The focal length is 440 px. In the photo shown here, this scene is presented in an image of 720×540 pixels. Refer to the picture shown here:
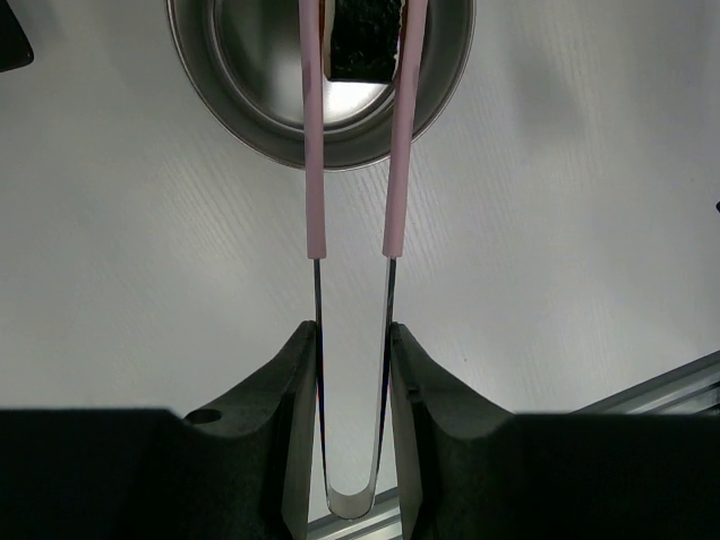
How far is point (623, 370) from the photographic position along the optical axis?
1.200 ft

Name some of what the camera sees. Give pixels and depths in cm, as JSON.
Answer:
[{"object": "tin", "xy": [259, 105], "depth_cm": 23.4}]

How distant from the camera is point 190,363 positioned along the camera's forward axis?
0.969 feet

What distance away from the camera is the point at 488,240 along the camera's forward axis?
292 mm

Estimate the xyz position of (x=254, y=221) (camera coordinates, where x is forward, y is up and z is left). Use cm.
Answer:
(26.1, 2.9, 6.2)

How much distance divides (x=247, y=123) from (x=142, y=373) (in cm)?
18.6

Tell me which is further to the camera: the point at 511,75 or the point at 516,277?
the point at 516,277

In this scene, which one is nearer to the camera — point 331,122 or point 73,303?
point 331,122

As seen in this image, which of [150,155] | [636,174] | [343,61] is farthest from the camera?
[636,174]

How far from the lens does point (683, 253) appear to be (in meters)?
0.323

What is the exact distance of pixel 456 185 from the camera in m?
0.272

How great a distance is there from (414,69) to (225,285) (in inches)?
7.66

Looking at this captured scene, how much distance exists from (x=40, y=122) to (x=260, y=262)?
0.132m

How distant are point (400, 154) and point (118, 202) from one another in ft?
0.604

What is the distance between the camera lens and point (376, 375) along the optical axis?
325mm

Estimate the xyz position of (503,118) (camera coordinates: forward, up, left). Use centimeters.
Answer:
(25.8, 8.9, -8.4)

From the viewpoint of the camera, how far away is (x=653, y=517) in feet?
0.094

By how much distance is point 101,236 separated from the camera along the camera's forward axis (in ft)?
0.821
